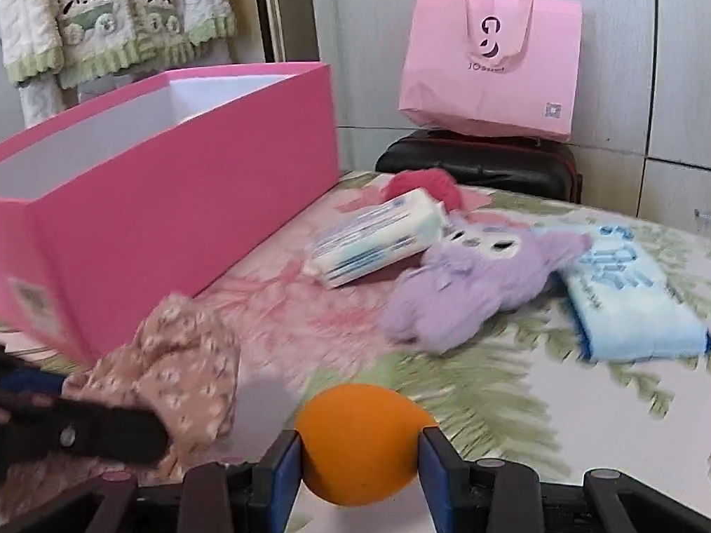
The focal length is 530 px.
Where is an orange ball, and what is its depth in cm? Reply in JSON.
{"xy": [359, 433], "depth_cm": 13.2}
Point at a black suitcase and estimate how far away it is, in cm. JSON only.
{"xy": [511, 164], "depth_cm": 82.0}
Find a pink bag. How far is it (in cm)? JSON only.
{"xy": [491, 66], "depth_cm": 79.9}
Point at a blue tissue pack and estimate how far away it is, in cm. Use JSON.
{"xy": [628, 313], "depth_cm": 25.3}
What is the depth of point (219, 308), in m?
0.314
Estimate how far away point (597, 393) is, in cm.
23.2
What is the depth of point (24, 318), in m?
0.286
